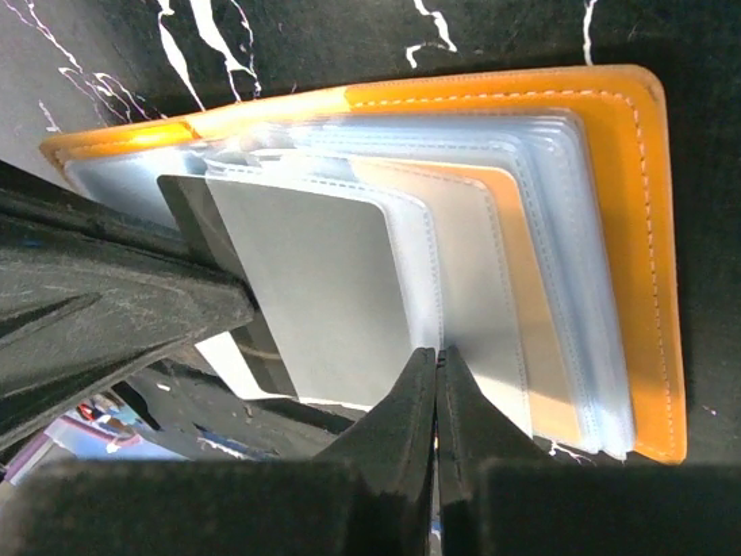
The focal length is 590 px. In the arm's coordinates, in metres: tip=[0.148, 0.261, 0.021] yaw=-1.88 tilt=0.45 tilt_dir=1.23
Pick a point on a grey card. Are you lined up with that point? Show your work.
Grey card: pixel (318, 291)
Where the gripper would land: (456, 323)
Error right in the image ≈ -0.030 m
Error up in the image ≈ 0.015 m
Image right, in the arm's axes = (cos(yaw), sin(yaw)) = (cos(-1.88), sin(-1.88)) = (-0.304, -0.953)
Image up, in the arm's axes = (-sin(yaw), cos(yaw)) = (0.953, -0.304)
Move = error right × image right + error up × image up = -0.030 × (-0.304, -0.953) + 0.015 × (0.953, -0.304) = (0.023, 0.024) m
Target = tip + move = (0.148, 0.261) + (0.023, 0.024) = (0.171, 0.285) m
Length of the move = √(0.023² + 0.024²) = 0.033 m
Lined up (within 0.02 m)? 0.033 ≥ 0.02, so no
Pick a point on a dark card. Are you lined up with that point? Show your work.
Dark card: pixel (188, 200)
Where the gripper would land: (456, 323)
Error right in the image ≈ -0.062 m
Error up in the image ≈ 0.033 m
Image right, in the arm's axes = (cos(yaw), sin(yaw)) = (cos(-1.88), sin(-1.88)) = (-0.304, -0.953)
Image up, in the arm's axes = (-sin(yaw), cos(yaw)) = (0.953, -0.304)
Move = error right × image right + error up × image up = -0.062 × (-0.304, -0.953) + 0.033 × (0.953, -0.304) = (0.050, 0.049) m
Target = tip + move = (0.148, 0.261) + (0.050, 0.049) = (0.198, 0.310) m
Length of the move = √(0.050² + 0.049²) = 0.070 m
Lined up (within 0.02 m)? 0.070 ≥ 0.02, so no
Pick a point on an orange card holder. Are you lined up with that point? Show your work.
Orange card holder: pixel (647, 222)
Where the gripper would land: (456, 323)
Error right in the image ≈ 0.036 m
Error up in the image ≈ 0.058 m
Image right, in the arm's axes = (cos(yaw), sin(yaw)) = (cos(-1.88), sin(-1.88)) = (-0.304, -0.953)
Image up, in the arm's axes = (-sin(yaw), cos(yaw)) = (0.953, -0.304)
Move = error right × image right + error up × image up = 0.036 × (-0.304, -0.953) + 0.058 × (0.953, -0.304) = (0.044, -0.052) m
Target = tip + move = (0.148, 0.261) + (0.044, -0.052) = (0.192, 0.209) m
Length of the move = √(0.044² + (-0.052)²) = 0.068 m
Lined up (within 0.02 m)? 0.068 ≥ 0.02, so no
